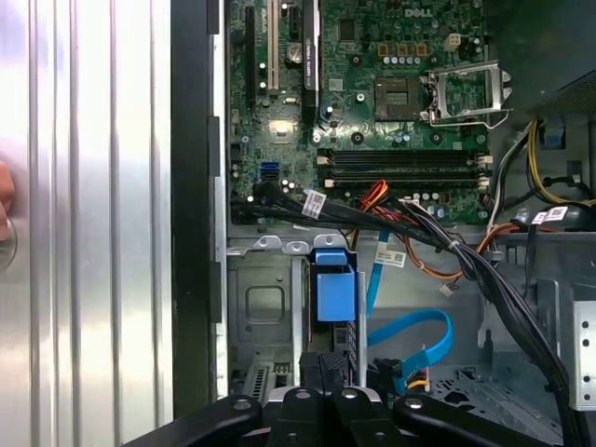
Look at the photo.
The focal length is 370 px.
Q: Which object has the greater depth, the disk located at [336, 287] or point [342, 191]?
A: point [342, 191]
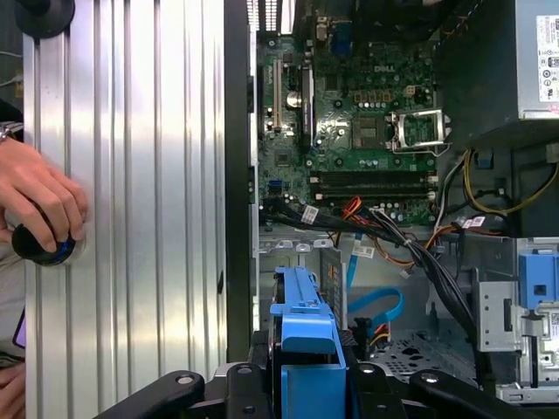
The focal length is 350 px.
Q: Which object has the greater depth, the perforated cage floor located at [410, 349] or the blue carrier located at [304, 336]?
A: the perforated cage floor
